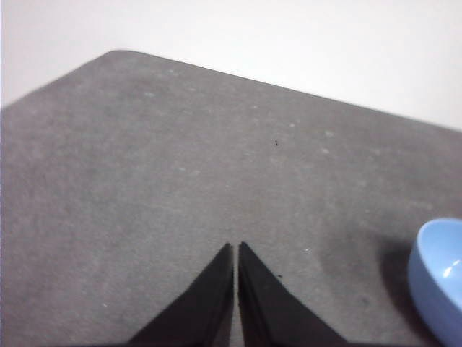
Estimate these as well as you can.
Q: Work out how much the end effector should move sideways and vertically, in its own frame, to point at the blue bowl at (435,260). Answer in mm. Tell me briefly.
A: Go 179 millimeters to the right and 106 millimeters down.
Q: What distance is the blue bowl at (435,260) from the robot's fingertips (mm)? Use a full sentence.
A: From the end effector fingertips to the blue bowl at (435,260) it is 254 millimeters.
